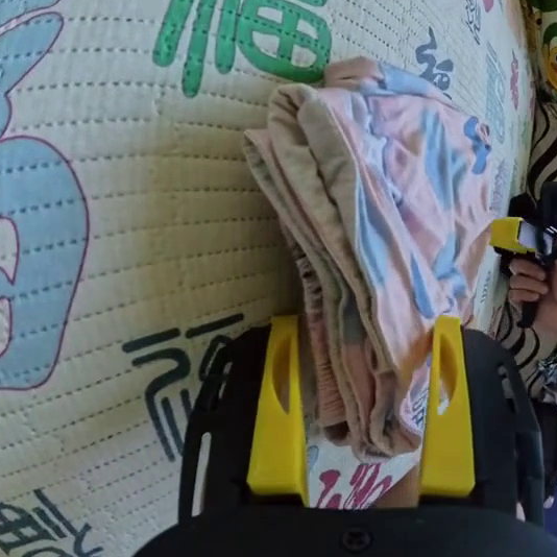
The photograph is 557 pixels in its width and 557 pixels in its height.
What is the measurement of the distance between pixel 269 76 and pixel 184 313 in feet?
0.400

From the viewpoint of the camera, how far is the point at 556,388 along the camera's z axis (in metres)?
0.737

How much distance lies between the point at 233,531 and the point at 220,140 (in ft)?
0.460

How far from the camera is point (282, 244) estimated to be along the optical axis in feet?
0.526

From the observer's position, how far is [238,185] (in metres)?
0.138

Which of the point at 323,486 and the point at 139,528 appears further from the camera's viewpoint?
the point at 323,486

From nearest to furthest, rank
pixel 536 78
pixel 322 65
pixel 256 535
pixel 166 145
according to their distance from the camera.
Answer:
pixel 256 535
pixel 166 145
pixel 322 65
pixel 536 78

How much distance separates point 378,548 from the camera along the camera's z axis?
0.037 metres

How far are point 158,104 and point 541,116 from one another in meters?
1.198

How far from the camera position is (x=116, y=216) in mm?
110

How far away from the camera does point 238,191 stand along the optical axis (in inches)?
5.46

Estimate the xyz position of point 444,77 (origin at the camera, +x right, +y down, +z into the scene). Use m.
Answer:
(0.152, -0.214, 0.229)

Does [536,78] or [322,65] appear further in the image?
[536,78]

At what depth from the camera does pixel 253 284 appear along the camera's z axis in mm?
155

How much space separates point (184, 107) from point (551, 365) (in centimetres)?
128.0

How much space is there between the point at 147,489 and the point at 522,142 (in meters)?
1.014

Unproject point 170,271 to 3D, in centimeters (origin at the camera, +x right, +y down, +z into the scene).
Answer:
(-4.7, -0.3, 12.7)

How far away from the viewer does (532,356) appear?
0.777 metres

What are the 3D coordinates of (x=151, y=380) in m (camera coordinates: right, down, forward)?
(-0.061, 0.044, 0.128)

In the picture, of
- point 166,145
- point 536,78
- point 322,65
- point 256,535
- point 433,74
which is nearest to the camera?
point 256,535

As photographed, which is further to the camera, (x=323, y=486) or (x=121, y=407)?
(x=323, y=486)

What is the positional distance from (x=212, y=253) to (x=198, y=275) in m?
0.012

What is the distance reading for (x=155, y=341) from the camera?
0.127 m
